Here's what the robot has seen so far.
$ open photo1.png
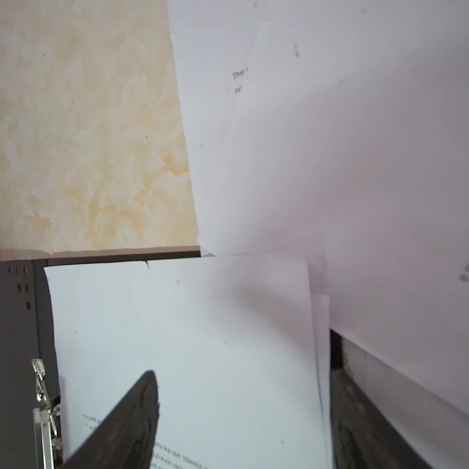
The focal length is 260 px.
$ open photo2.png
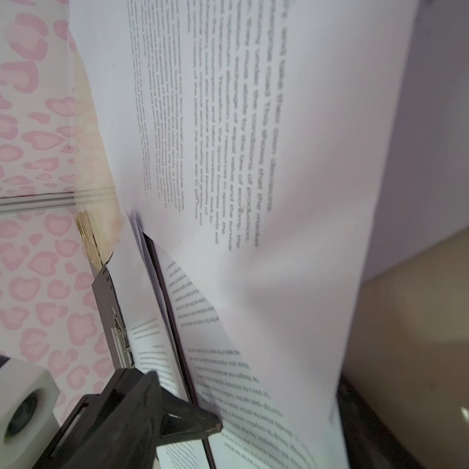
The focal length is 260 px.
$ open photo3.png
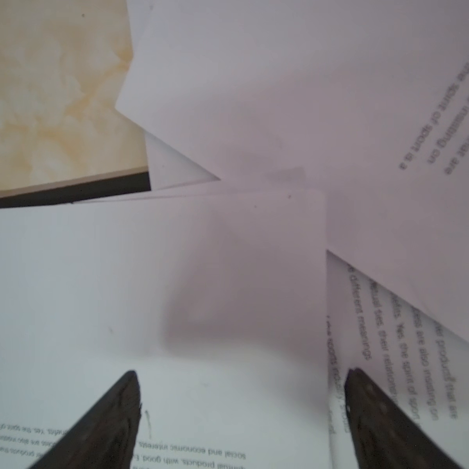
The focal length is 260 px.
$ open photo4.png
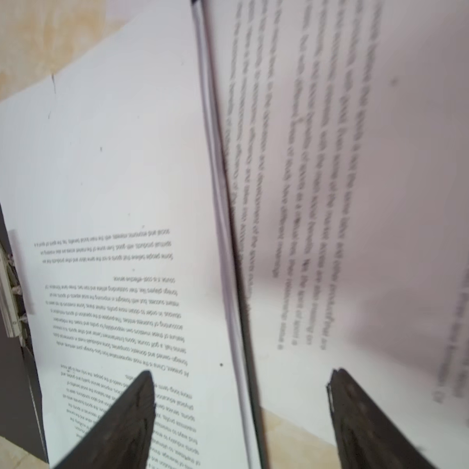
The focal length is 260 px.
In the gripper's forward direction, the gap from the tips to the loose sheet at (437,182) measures 2.6cm.
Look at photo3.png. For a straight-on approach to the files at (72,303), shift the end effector 7.2cm to the left and 1.2cm up.
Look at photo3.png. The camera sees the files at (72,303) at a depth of 11.3cm.
